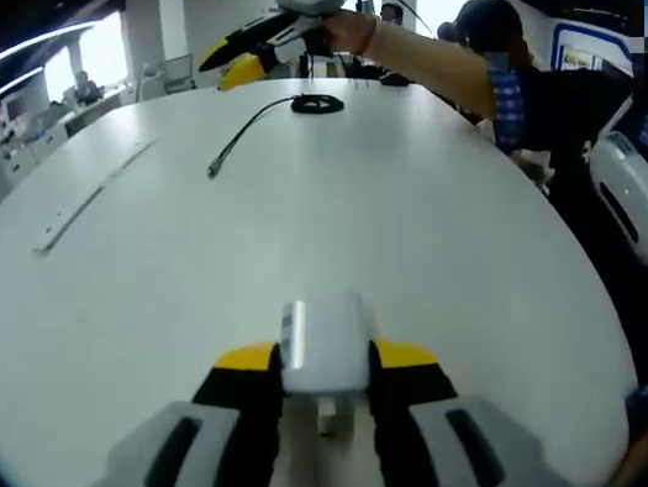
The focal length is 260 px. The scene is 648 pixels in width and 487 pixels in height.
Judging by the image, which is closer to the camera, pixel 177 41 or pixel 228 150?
pixel 228 150

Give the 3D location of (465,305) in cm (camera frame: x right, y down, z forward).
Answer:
(8.8, 4.0, 14.3)

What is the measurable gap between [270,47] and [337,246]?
0.689 ft

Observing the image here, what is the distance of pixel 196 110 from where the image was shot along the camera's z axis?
1.544ft

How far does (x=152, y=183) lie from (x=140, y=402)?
24.2 cm

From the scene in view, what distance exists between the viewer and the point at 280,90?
1.803 feet

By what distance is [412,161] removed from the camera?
27.5 centimetres

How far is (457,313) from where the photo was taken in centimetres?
14.0

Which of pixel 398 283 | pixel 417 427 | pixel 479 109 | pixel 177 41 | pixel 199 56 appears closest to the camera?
pixel 417 427

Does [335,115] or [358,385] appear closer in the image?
[358,385]

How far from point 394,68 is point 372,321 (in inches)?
13.07

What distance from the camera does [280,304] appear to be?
14.8cm

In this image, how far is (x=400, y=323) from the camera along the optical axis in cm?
13.8

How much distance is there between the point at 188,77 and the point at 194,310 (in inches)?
141.88

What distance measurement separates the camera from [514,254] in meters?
0.170

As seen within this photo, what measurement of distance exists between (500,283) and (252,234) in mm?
186

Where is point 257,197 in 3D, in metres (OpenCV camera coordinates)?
(-0.059, -0.041, 0.224)

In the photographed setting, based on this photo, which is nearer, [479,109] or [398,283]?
[398,283]

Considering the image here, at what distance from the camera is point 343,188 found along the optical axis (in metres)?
0.233

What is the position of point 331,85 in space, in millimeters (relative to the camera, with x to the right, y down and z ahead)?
(21, -405, 585)

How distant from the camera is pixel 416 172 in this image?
0.841 feet

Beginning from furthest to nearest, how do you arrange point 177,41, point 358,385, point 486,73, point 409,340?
point 177,41 > point 486,73 > point 409,340 > point 358,385

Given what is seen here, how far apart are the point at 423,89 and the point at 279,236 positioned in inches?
27.14
